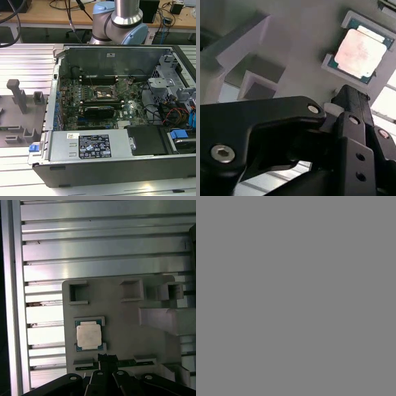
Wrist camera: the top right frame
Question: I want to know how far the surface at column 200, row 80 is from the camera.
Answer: 16.7 centimeters

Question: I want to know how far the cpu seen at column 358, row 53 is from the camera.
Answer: 26.9 centimeters

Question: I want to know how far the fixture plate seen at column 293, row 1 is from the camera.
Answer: 27.2 centimeters

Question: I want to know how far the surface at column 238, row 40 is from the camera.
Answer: 21.6 centimeters

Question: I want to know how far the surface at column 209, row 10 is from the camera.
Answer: 29.3 centimeters

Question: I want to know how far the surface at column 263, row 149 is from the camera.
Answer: 9.9 centimeters

